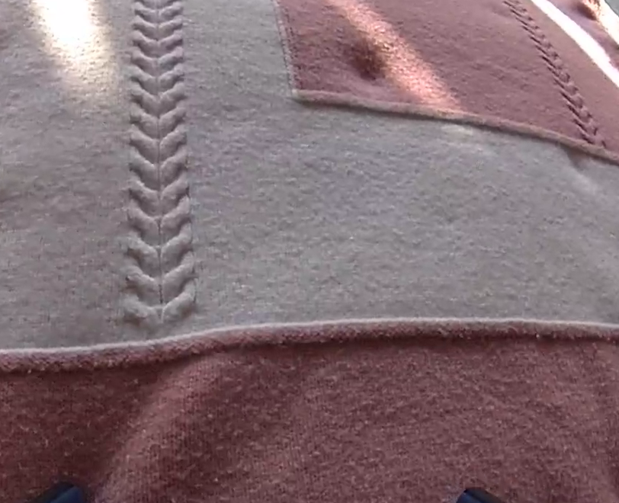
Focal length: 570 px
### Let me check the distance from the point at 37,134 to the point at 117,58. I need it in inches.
Somewhere around 2.0 inches.

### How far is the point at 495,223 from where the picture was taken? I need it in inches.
Close to 8.6 inches.

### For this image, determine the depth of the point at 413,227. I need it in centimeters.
It's roughly 20.3 centimeters from the lens.

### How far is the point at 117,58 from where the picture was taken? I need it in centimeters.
Estimated at 20.7 centimeters.

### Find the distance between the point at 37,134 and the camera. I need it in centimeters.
17.7 centimeters, roughly.

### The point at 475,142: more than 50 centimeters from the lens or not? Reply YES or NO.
NO

